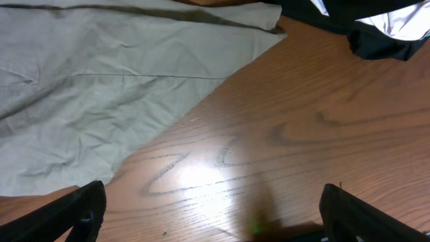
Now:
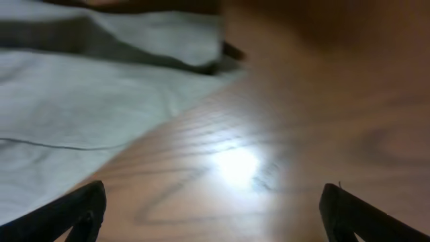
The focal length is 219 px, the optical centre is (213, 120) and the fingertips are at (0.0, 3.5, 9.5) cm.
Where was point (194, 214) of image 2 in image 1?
[180, 186]
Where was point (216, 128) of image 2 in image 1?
[193, 128]
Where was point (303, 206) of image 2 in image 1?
[247, 174]
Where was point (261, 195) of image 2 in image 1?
[221, 168]
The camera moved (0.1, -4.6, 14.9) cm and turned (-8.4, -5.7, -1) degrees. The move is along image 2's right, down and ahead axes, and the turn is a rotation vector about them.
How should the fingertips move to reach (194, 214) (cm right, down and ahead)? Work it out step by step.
Match in image 1: (180, 186)
Lens distortion: small
With the camera's turn undone = (180, 186) rotated by (8.4, 5.7, 1) degrees = (202, 151)
Parallax in y = 151 − 214 = -63 px
Pixels from centre = 151 − 120 = 31 px
Depth = (focal length × move down − pixels from centre × move ahead) / parallax = (219 × (-4.6) − 31 × 14.9) / (-63) = (-1007.4 − 461.9) / (-63) = -1469.3 / (-63) = 23.3 cm
Right of the camera = (x − centre x) × depth / focal length = (194 − 213) × 23.3 / 219 = -2.0 cm
Down from the camera = (y − centre y) × depth / focal length = (214 − 120) × 23.3 / 219 = 10.0 cm
From the fingertips = (right, down, depth) − fingertips = (-2.0, 10.0, 23.3) − (0.0, 3.5, 9.5) = (-2.0, 6.5, 13.8) cm
Between the fingers? no
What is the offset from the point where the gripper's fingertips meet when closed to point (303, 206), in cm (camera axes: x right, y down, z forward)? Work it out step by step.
Match in image 1: (247, 174)
Lens distortion: small
With the camera's turn undone = (247, 174) rotated by (8.4, 5.7, 1) degrees = (268, 142)
Parallax in y = 142 − 206 = -64 px
Pixels from centre = 142 − 120 = 22 px
Depth = (focal length × move down − pixels from centre × move ahead) / parallax = (219 × (-4.6) − 22 × 14.9) / (-64) = (-1007.4 − 327.8) / (-64) = -1335.2 / (-64) = 20.9 cm
Right of the camera ≈ 8.7 cm
Down from the camera ≈ 8.4 cm
From the fingertips = (right, down, depth) − fingertips = (8.7, 8.4, 20.9) − (0.0, 3.5, 9.5) = (8.7, 4.9, 11.4) cm
Between the fingers? no
